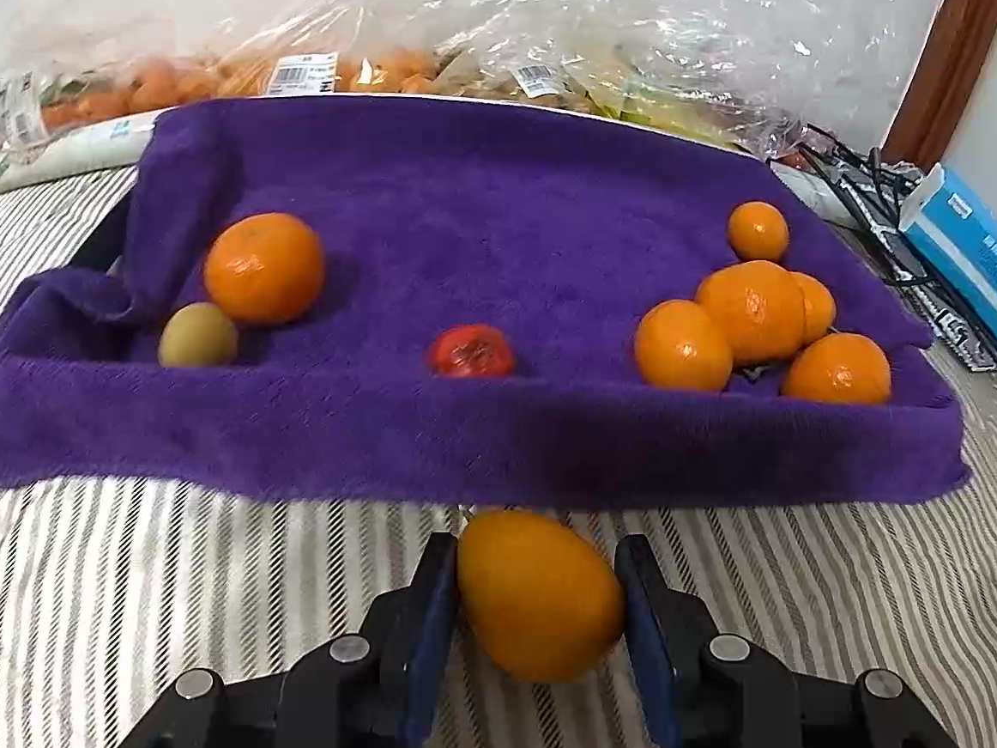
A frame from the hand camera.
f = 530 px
Input: Is the small yellow fruit at (538, 595) narrow enough relative to a 0.07 meters gripper opening? Answer yes or no.
Output: yes
Input: Relative to the camera, is the small yellow fruit at (538, 595) closer or farther than the purple towel at (547, 227)?
Output: closer
Input: When the large oval orange fruit at (267, 269) is moved over to the purple towel at (547, 227), does it end up farther from the camera or closer to it?
Output: farther
Input: As the frame is displayed, does the large oval orange fruit at (267, 269) sit down or up from the small yellow fruit at (538, 595)?
Output: up
Input: Keeping the large oval orange fruit at (267, 269) where it is, which way must the small yellow fruit at (538, 595) be moved to reach it, right or left?
Output: left
